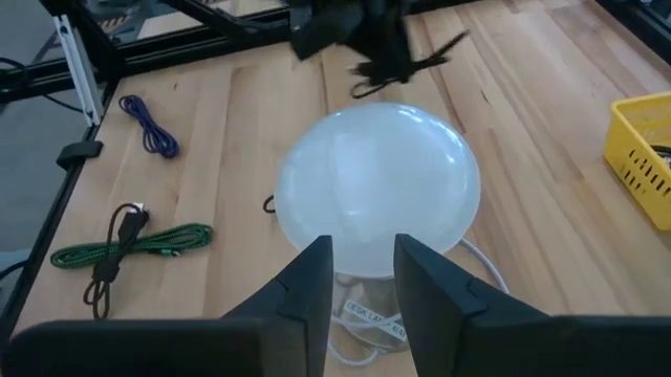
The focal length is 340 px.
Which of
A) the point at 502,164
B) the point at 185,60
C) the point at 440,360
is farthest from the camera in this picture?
the point at 185,60

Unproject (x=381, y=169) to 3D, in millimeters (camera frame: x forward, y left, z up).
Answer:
(149, -21, 9)

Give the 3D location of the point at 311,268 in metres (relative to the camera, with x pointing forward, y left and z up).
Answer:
(0.079, 0.005, -0.018)

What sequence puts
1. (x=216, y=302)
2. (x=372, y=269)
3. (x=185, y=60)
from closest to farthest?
(x=372, y=269), (x=216, y=302), (x=185, y=60)

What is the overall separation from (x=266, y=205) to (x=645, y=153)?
1.064ft

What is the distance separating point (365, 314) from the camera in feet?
0.873

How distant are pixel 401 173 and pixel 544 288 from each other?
20.4 cm

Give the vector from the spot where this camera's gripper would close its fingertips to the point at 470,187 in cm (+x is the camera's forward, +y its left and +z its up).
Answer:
(3.1, -4.6, 2.0)

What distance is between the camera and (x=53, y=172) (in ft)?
1.642

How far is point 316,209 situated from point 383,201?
0.091 feet

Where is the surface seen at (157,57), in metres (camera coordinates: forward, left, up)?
(0.538, 0.279, 0.213)

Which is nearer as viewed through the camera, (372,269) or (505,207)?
(372,269)

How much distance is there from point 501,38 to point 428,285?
48.4 cm

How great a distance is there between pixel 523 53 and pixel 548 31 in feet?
0.192

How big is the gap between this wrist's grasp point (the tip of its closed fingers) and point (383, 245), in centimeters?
2.5

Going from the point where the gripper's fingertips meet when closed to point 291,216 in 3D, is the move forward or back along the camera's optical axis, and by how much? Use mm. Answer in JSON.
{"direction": "forward", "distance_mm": 37}

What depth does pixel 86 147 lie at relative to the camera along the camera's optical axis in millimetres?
452

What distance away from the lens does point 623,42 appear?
16.11 inches

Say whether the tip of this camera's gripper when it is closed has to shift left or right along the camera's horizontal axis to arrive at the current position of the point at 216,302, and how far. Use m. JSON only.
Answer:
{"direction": "left", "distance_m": 0.116}

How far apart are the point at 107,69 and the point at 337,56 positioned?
1.207 ft

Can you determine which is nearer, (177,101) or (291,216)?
(291,216)

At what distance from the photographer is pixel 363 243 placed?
0.439 ft

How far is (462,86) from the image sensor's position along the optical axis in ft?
1.351

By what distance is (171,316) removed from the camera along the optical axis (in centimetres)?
30.6

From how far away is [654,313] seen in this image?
0.247 metres

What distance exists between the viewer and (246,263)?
1.062 feet
